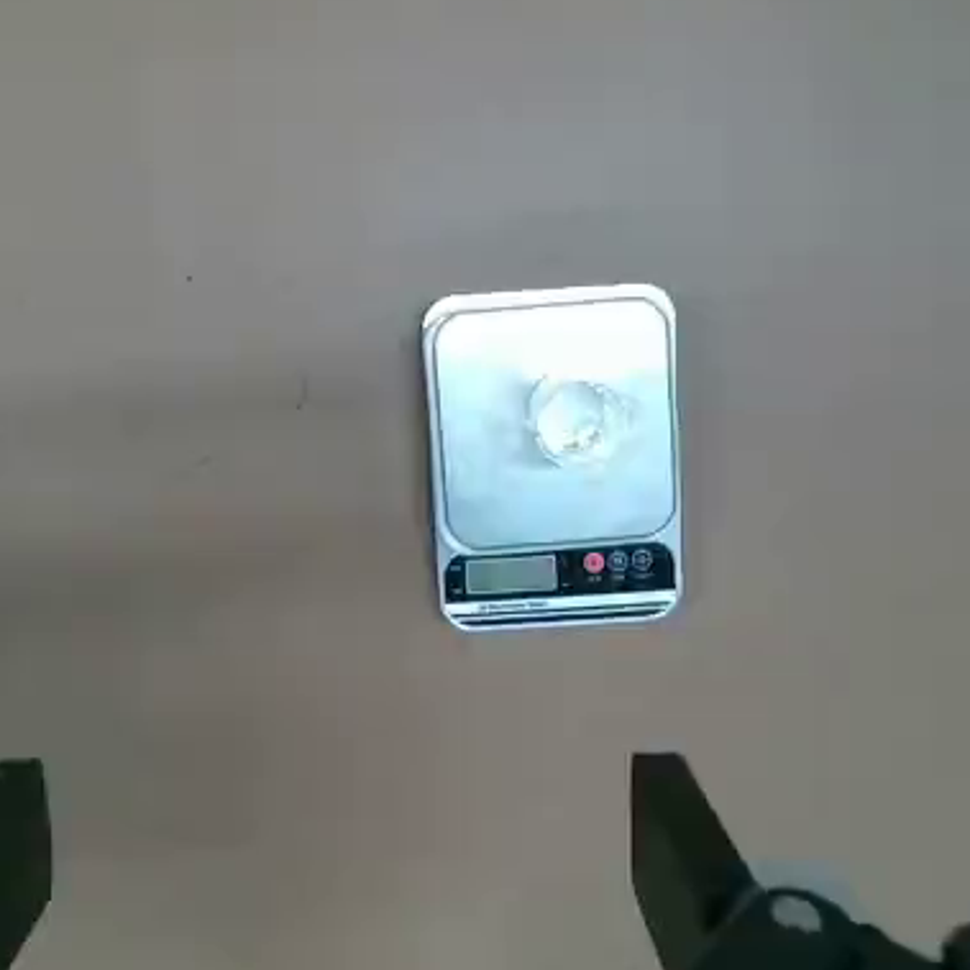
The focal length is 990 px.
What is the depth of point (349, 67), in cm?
57.7
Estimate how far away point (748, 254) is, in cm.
58.8
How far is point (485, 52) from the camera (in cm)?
57.5
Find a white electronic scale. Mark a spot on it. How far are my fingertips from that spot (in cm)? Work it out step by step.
Where the fingertips would meet: pixel (348, 761), depth ≈ 15.6 cm
White electronic scale: pixel (548, 561), depth ≈ 59.0 cm
Forward = object depth - fingertip depth = 59.0 - 15.6 = 43.4 cm
Right of the fingertips ≈ 9.6 cm
Down from the fingertips ≈ 3.3 cm
Total distance = √(forward² + right² + down²) = √(43.4² + 9.6² + 3.3²) = 44.6 cm
